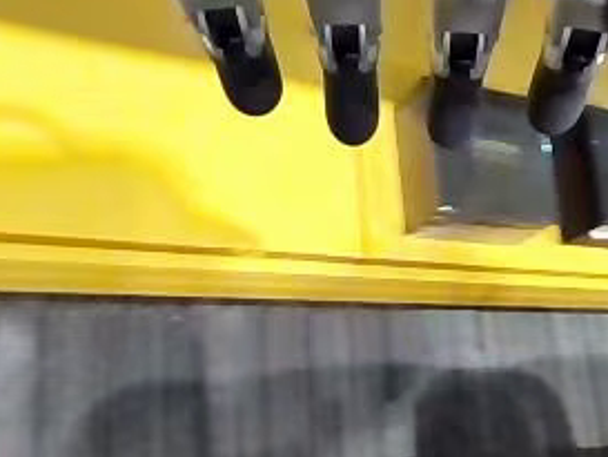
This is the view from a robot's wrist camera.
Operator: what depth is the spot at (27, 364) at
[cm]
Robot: It's roughly 54.3 centimetres from the lens.
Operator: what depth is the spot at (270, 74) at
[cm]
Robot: It's roughly 16.5 centimetres from the lens.
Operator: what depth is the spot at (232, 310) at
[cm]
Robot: It's roughly 59.9 centimetres from the lens.
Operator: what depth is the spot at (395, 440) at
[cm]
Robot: It's roughly 61.2 centimetres from the lens.
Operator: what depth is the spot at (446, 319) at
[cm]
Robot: It's roughly 66.5 centimetres from the lens.
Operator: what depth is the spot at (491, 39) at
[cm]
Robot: It's roughly 14.9 centimetres from the lens.
